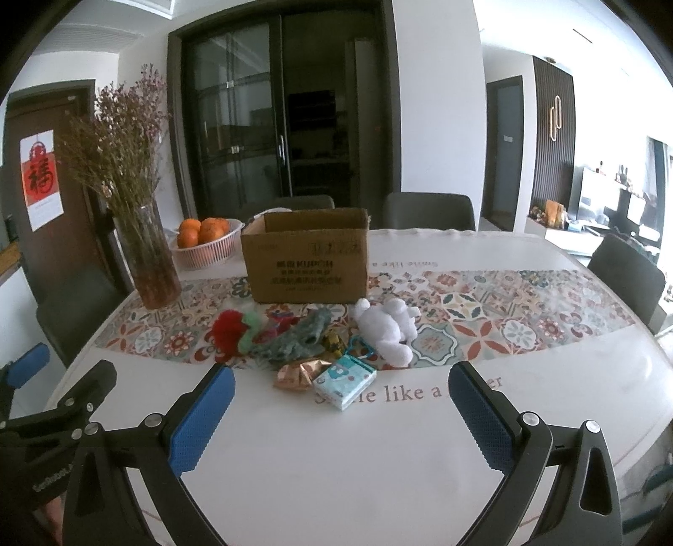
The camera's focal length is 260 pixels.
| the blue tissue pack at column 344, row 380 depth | 0.312 metres. |
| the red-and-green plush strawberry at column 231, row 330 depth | 0.380 metres. |
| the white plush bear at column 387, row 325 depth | 0.370 metres. |
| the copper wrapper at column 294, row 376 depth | 0.323 metres. |
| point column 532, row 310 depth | 0.436 metres. |
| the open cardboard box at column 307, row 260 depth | 0.462 metres. |
